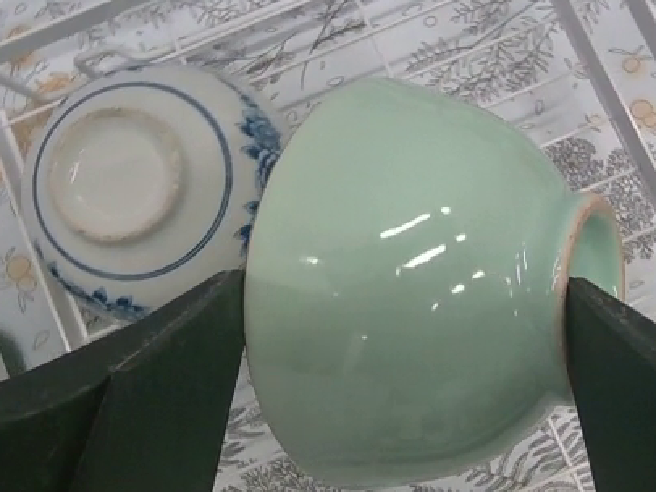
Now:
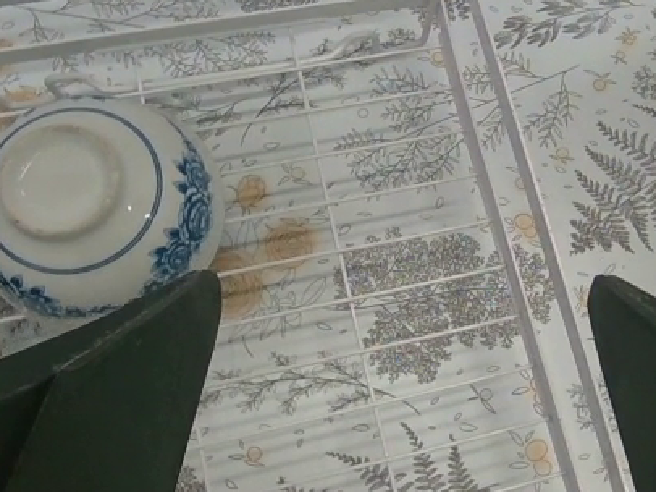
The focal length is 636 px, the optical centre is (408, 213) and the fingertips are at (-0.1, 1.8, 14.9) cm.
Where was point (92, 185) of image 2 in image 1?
[153, 171]
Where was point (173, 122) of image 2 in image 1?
[223, 78]
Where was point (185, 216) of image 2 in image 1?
[263, 184]
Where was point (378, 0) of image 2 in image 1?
out of view
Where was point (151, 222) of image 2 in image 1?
[227, 200]
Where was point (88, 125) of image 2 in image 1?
[131, 103]
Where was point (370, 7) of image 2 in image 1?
out of view
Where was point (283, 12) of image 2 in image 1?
out of view
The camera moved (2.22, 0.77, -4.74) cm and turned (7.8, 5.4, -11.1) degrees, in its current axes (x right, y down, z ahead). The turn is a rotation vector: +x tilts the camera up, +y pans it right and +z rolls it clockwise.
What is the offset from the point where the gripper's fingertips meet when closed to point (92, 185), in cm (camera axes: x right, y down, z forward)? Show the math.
In image 1: (153, 171)
Lens distortion: small
Corrected for the turn = (153, 171) rotated by (-7.8, -5.4, 11.1) degrees = (87, 201)
Disparity in y = 201 − 185 = 16 px
Pixels from centre = 201 − 213 = -12 px
Depth = (focal length × move down − pixels from centre × move ahead) / disparity = (636 × 0.77 − (-12) × (-4.74)) / 16 = (489.72 − 56.88) / 16 = 432.84 / 16 = 27.1 cm
Right of the camera = (x − centre x) × depth / focal length = (92 − 408) × 27.1 / 636 = -13.5 cm
Down from the camera = (y − centre y) × depth / focal length = (185 − 213) × 27.1 / 636 = -1.2 cm
From the fingertips = (right, down, depth) − fingertips = (-13.5, -1.2, 27.1) − (-0.1, 1.8, 14.9) = (-13.4, -3.0, 12.2) cm
Would closing now pinch that exact spot? no
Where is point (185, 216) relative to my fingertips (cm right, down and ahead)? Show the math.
In image 1: (263, 184)
Lens distortion: small
Corrected for the turn = (263, 184) rotated by (-7.8, -5.4, 11.1) degrees = (199, 237)
Disparity in y = 237 − 216 = 21 px
Pixels from centre = 237 − 213 = 24 px
Depth = (focal length × move down − pixels from centre × move ahead) / disparity = (636 × 0.77 − 24 × (-4.74)) / 21 = (489.72 − (-113.76)) / 21 = 603.48 / 21 = 28.7 cm
Right of the camera = (x − centre x) × depth / focal length = (185 − 408) × 28.7 / 636 = -10.1 cm
Down from the camera = (y − centre y) × depth / focal length = (216 − 213) × 28.7 / 636 = 0.1 cm
From the fingertips = (right, down, depth) − fingertips = (-10.1, 0.1, 28.7) − (-0.1, 1.8, 14.9) = (-10.0, -1.7, 13.8) cm
Would closing now pinch that exact spot? no
